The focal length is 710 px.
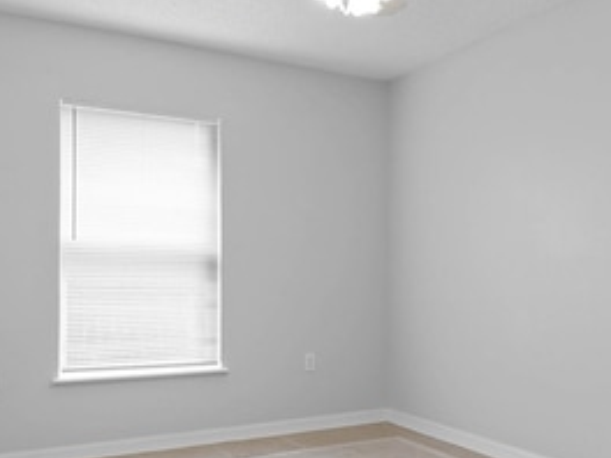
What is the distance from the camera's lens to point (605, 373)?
3.42 m

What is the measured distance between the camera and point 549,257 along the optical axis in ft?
12.5

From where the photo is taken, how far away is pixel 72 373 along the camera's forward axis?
427 cm

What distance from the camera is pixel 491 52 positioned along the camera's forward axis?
14.2ft

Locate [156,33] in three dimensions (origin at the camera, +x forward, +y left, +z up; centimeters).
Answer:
(444, 88, 115)

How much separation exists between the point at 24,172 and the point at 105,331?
1.03 meters

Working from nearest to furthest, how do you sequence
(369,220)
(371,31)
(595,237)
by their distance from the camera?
1. (595,237)
2. (371,31)
3. (369,220)

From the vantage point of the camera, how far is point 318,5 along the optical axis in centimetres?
395

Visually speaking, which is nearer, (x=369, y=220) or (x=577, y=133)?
(x=577, y=133)

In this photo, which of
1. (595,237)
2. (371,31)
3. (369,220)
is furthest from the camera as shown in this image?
(369,220)

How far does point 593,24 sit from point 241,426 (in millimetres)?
3192

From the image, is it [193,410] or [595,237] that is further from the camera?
[193,410]

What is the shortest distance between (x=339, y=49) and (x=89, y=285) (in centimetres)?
214

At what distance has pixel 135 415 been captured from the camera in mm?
4337

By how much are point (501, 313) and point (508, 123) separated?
113 cm

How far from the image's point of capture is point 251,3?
3903 mm

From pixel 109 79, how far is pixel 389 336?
8.45 feet

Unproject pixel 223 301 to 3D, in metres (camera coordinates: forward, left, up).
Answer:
(4.69, 0.53, -0.49)

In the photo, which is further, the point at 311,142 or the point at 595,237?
the point at 311,142

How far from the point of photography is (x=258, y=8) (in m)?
3.97

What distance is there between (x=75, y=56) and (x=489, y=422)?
3285 mm

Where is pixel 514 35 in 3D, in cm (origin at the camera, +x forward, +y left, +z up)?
(414, -123, 111)

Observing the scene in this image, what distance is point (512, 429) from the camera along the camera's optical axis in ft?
13.1
